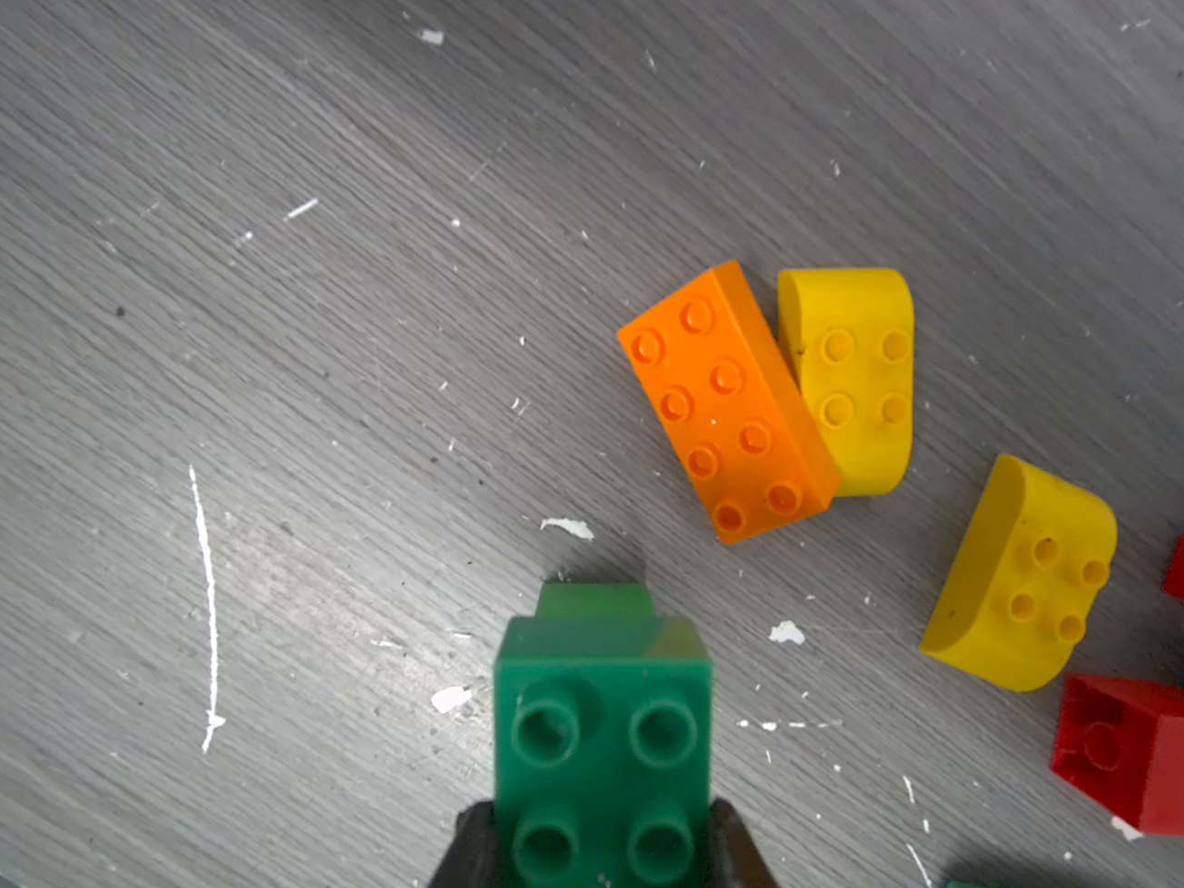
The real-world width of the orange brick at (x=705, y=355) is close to 3 cm.
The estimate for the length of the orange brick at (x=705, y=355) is 6 cm.
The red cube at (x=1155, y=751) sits 17 cm from the camera.
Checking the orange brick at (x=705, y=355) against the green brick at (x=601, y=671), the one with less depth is the green brick.
